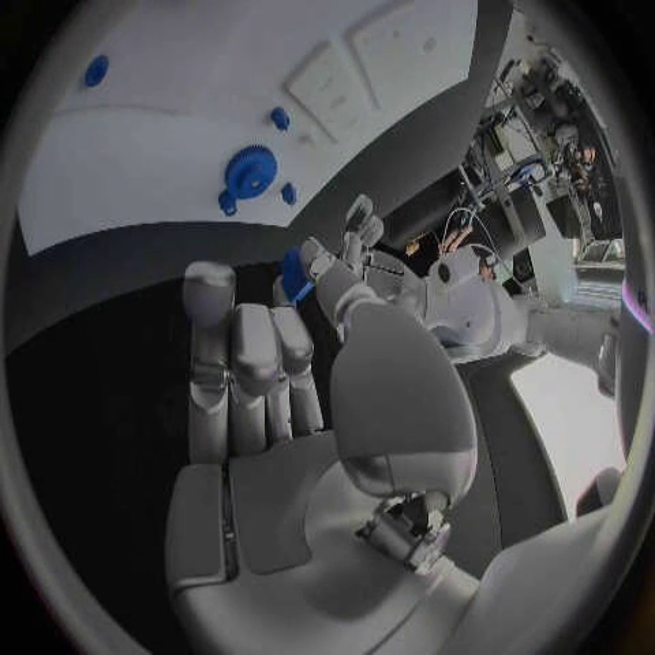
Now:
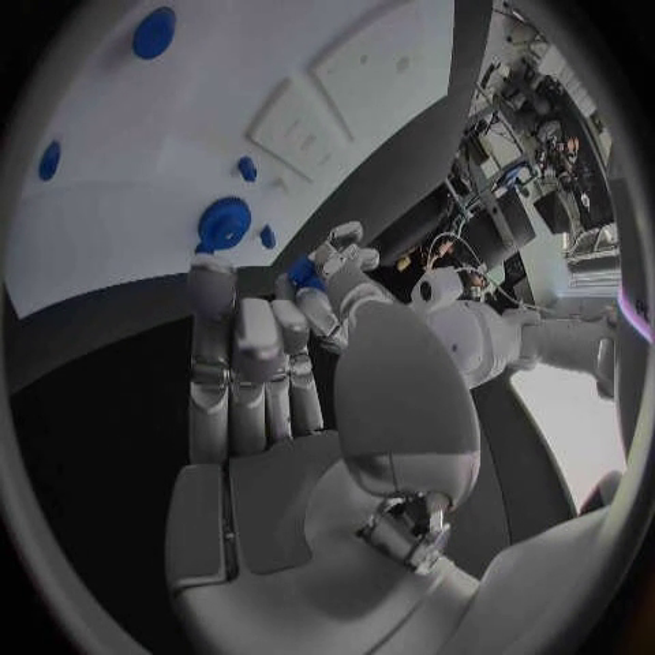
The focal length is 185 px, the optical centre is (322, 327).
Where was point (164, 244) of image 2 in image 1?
[189, 186]
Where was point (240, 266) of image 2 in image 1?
[258, 223]
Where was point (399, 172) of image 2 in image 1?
[417, 148]
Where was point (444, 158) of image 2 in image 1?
[459, 143]
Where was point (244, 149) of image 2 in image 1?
[279, 99]
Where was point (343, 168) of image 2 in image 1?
[366, 135]
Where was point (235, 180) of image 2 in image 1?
[266, 129]
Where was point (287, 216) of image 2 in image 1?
[310, 173]
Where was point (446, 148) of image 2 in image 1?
[463, 133]
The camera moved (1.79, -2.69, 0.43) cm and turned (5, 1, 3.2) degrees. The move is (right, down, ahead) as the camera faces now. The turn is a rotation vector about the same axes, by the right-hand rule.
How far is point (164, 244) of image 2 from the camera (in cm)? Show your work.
Same point in image 1: (189, 186)
Lens distortion: too large to triangulate
Depth by eye ≈ 14.2 cm
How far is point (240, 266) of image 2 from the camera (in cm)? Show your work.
Same point in image 1: (258, 223)
Lens distortion: too large to triangulate
Depth by eye ≈ 28.3 cm
